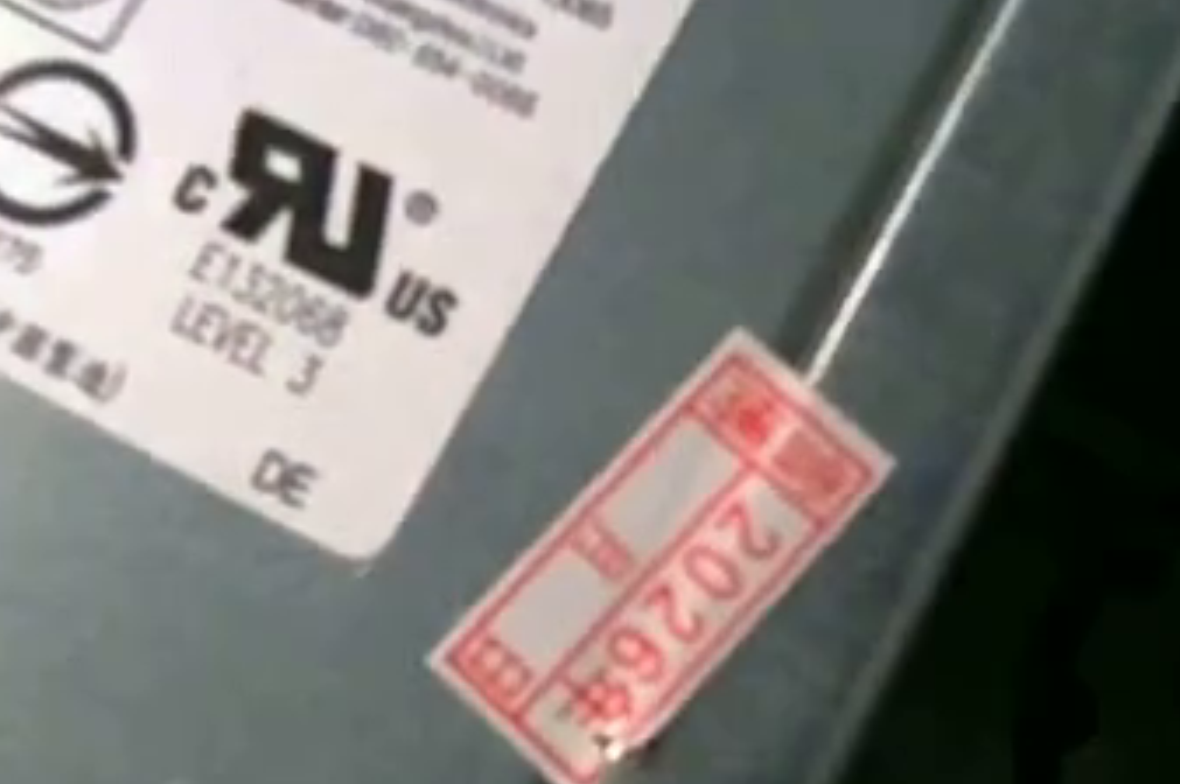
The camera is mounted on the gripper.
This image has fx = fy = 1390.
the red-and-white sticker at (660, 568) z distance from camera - 4.4 cm
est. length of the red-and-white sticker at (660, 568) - 1.5 cm
